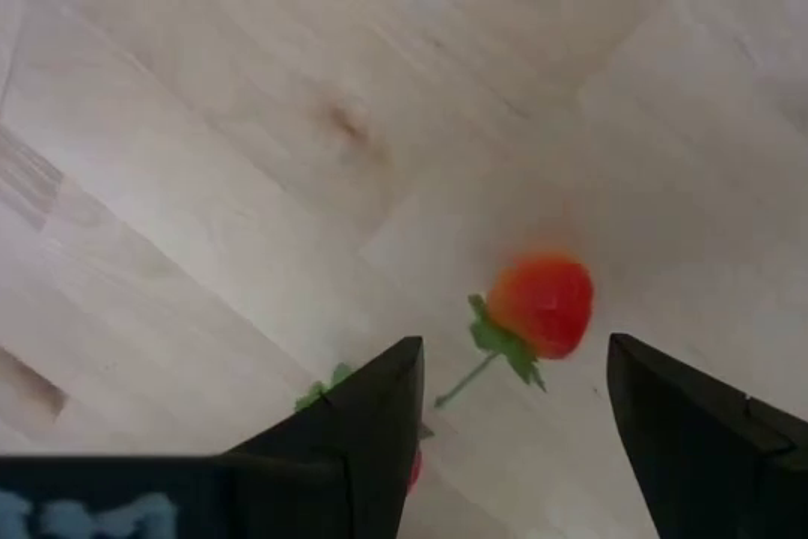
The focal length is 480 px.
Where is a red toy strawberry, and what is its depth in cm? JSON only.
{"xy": [530, 324], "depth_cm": 12.2}
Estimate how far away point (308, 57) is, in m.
0.108
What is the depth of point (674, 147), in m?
0.102
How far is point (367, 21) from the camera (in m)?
0.102
